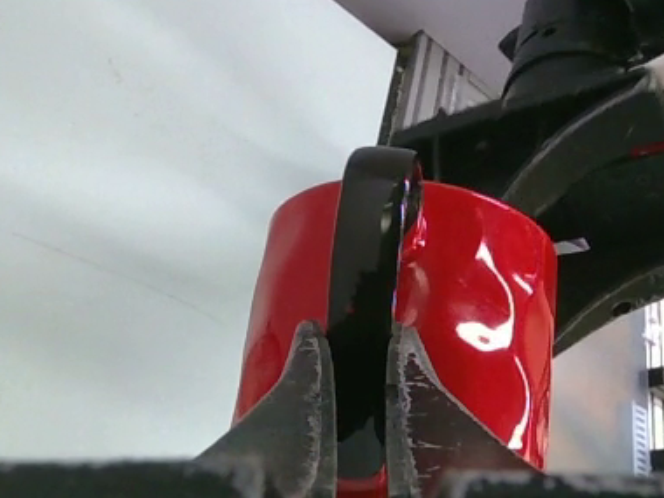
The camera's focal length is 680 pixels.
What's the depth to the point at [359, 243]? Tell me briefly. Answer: The range from the camera to the point at [359, 243] is 5.2 inches.
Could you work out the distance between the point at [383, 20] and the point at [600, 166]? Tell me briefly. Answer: The straight-line distance between the point at [383, 20] and the point at [600, 166] is 27.6 inches.
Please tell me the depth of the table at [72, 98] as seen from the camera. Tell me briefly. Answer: In camera coordinates, the table at [72, 98] has a depth of 22.2 inches.
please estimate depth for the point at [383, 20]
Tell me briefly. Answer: The point at [383, 20] is at a depth of 34.6 inches.
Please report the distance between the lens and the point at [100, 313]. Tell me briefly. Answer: Relative to the camera, the point at [100, 313] sits at a depth of 20.4 inches.
